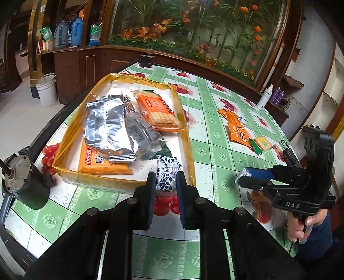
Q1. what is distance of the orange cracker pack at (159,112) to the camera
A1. 22.8 centimetres

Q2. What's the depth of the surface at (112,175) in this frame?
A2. 17.0 centimetres

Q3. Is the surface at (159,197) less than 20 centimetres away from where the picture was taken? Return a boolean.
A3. True

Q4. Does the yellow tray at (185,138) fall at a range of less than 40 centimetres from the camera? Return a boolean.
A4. True

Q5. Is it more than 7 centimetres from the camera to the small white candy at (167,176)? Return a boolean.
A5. True

